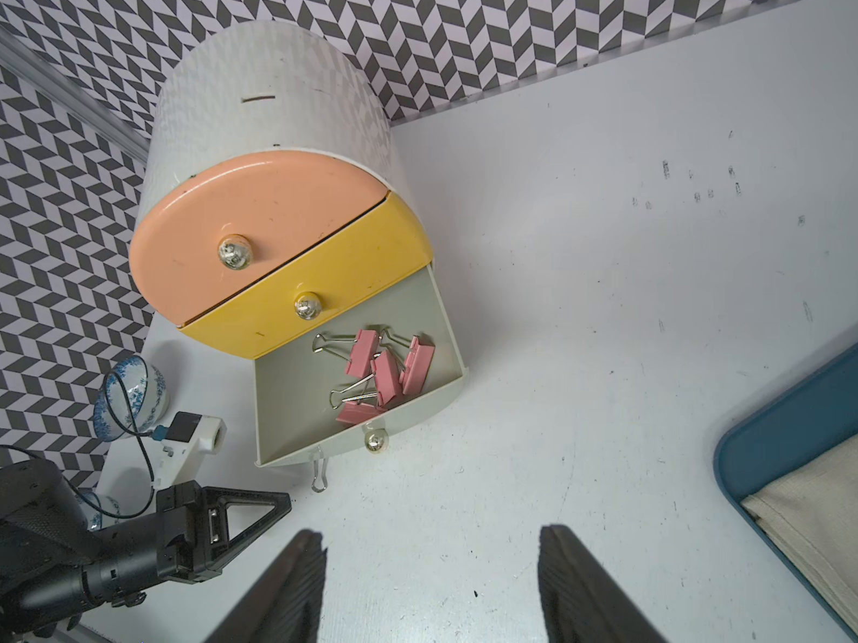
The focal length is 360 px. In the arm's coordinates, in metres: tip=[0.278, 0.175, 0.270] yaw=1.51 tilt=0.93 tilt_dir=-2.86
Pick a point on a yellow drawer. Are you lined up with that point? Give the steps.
Yellow drawer: at (375, 251)
Where the gripper would land if it went straight down: (523, 506)
Gap right in the image ~ -0.082 m
Gap up in the image ~ 0.181 m
Image right, in the arm's axes = (cos(yaw), sin(yaw)) = (cos(1.51), sin(1.51)) = (0.061, 0.998)
Image up, in the arm's axes = (-sin(yaw), cos(yaw)) = (-0.998, 0.061)
Move = gap right * image right + gap up * image up = -0.082 * (0.061, 0.998) + 0.181 * (-0.998, 0.061) = (-0.186, -0.071) m
Target = tip + move = (0.278, 0.175) + (-0.186, -0.071) = (0.092, 0.104) m
Length of the move = sqrt((-0.186)**2 + (-0.071)**2) = 0.199 m
Lined up (within 0.02 m)? 0.199 >= 0.02, so no
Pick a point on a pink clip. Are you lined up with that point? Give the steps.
Pink clip: at (357, 368)
Where the gripper would land if it went straight down: (523, 506)
Gap right in the image ~ -0.150 m
Gap up in the image ~ 0.121 m
Image right, in the arm's axes = (cos(yaw), sin(yaw)) = (cos(1.51), sin(1.51)) = (0.061, 0.998)
Image up, in the arm's axes = (-sin(yaw), cos(yaw)) = (-0.998, 0.061)
Move = gap right * image right + gap up * image up = -0.150 * (0.061, 0.998) + 0.121 * (-0.998, 0.061) = (-0.130, -0.142) m
Target = tip + move = (0.278, 0.175) + (-0.130, -0.142) = (0.148, 0.033) m
Length of the move = sqrt((-0.130)**2 + (-0.142)**2) = 0.193 m
Lined up (within 0.02 m)? 0.193 >= 0.02, so no
